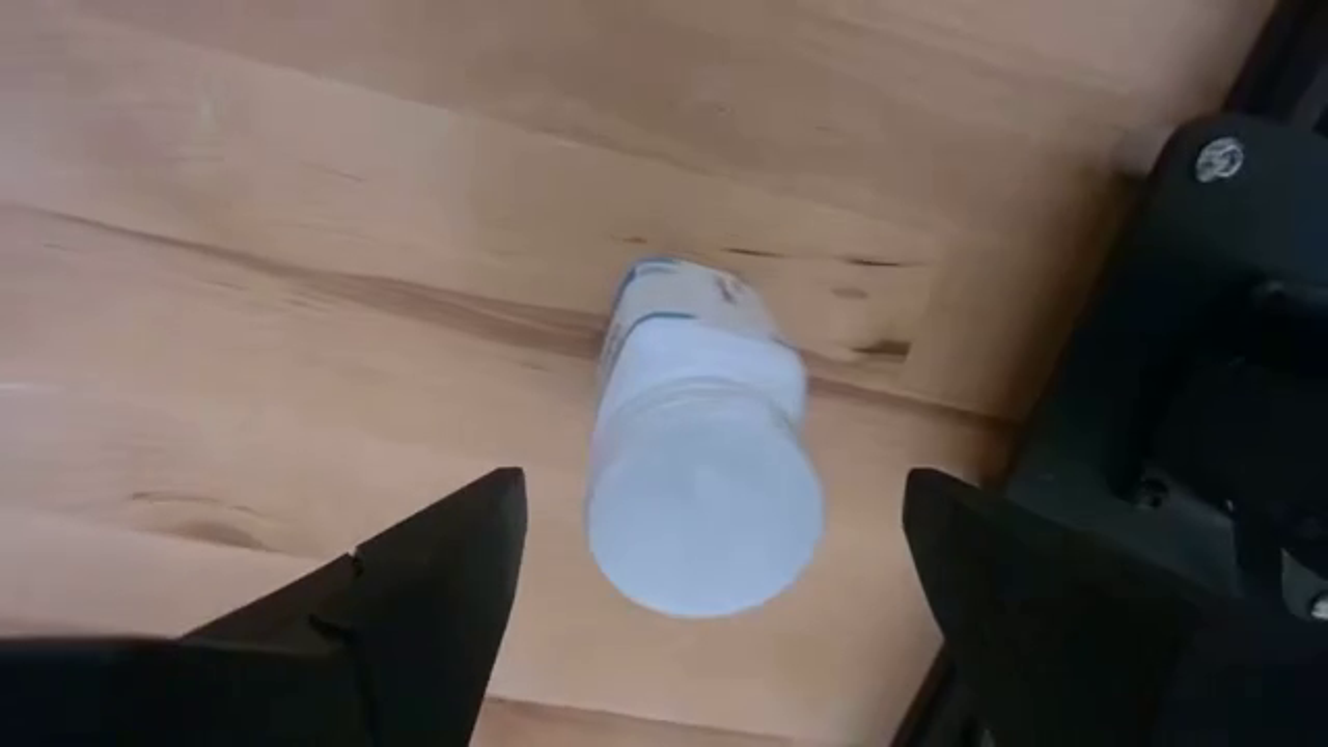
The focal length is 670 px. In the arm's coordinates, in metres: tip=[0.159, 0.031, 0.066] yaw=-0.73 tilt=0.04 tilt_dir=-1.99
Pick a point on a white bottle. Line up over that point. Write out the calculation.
White bottle: pixel (702, 507)
Going straight down, the gripper lands at: (723, 492)
Gap right in the picture ≈ -0.003 m
Gap up in the picture ≈ -0.001 m
Picture right, in the arm's axes = (cos(yaw), sin(yaw)) = (cos(-0.73), sin(-0.73)) = (0.745, -0.667)
Picture up, in the arm's axes = (-sin(yaw), cos(yaw)) = (0.667, 0.745)
Move = gap right × picture right + gap up × picture up = -0.003 × (0.745, -0.667) + (-0.001) × (0.667, 0.745) = (-0.003, 0.001) m
New position = tip + move = (0.159, 0.031) + (-0.003, 0.001) = (0.156, 0.032) m
Distance to move = √((-0.003)² + 0.001²) = 0.003 m
Lined up already (within 0.02 m)? 0.003 < 0.02, so yes
